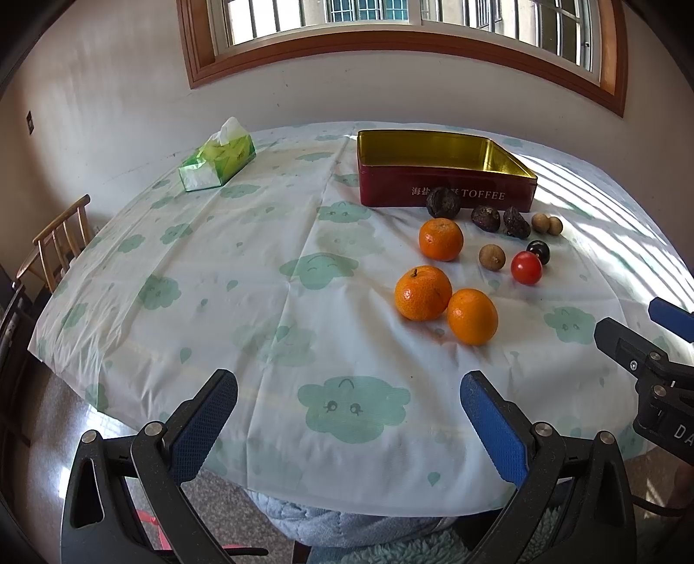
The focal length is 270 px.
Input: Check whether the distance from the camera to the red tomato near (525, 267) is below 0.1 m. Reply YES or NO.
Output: NO
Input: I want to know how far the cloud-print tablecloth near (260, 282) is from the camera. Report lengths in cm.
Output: 22.9 cm, roughly.
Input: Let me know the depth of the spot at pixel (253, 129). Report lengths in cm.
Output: Depth: 74.5 cm.
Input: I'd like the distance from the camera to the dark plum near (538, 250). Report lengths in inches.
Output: Roughly 8.3 in.
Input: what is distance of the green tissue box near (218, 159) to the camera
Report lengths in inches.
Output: Close to 14.6 in.
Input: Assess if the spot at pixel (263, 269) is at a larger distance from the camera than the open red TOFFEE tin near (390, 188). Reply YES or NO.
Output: NO
